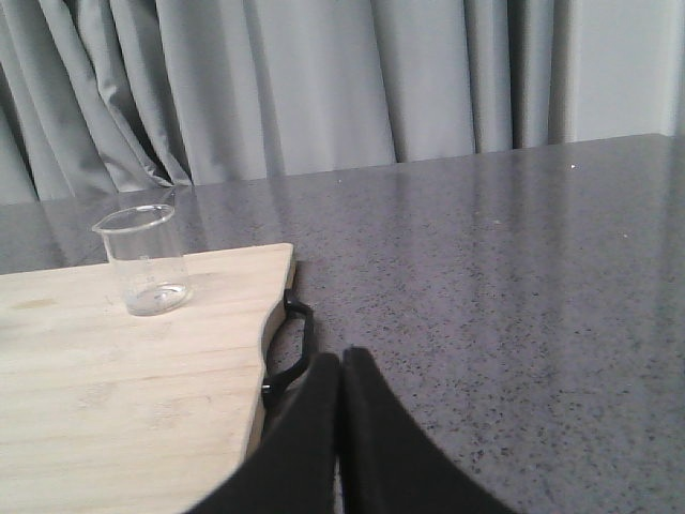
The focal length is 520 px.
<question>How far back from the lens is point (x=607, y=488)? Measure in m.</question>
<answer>That's 0.20 metres.</answer>
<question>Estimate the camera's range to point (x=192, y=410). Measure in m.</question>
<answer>Close to 0.25 metres.</answer>
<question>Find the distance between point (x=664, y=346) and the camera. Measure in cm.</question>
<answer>28 centimetres from the camera.</answer>
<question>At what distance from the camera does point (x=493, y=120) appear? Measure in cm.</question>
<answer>72 centimetres.</answer>
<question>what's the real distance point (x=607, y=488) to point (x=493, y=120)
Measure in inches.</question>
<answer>Best guess: 23 inches.</answer>
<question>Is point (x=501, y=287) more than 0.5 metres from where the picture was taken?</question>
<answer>no</answer>
